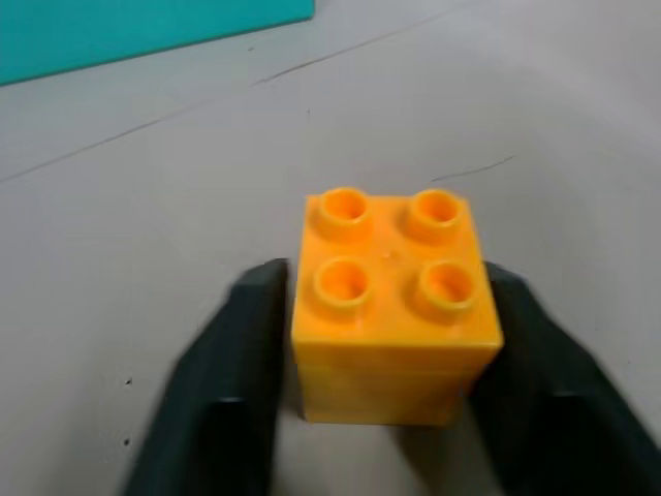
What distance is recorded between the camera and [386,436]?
0.275 ft

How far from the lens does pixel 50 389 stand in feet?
0.296

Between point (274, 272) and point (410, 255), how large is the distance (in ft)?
0.102

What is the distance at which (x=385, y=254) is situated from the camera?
0.244ft

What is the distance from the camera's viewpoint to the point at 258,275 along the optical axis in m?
0.088

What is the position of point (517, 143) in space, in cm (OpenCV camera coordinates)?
(6.8, -3.9, 14.7)

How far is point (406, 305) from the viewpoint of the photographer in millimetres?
67

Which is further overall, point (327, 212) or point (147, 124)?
point (147, 124)

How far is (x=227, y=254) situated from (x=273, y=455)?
57 mm

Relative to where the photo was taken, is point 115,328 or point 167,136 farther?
point 167,136

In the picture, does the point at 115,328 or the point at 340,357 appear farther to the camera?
the point at 115,328

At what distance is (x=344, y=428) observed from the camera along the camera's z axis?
0.276 feet

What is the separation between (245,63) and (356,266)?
0.158m

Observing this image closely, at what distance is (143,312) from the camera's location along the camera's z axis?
102mm

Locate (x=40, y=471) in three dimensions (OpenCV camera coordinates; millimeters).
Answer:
(-57, 44, 79)

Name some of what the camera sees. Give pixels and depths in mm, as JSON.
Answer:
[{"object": "yellow cube", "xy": [394, 301], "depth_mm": 68}]

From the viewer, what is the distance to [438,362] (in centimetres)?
6.7
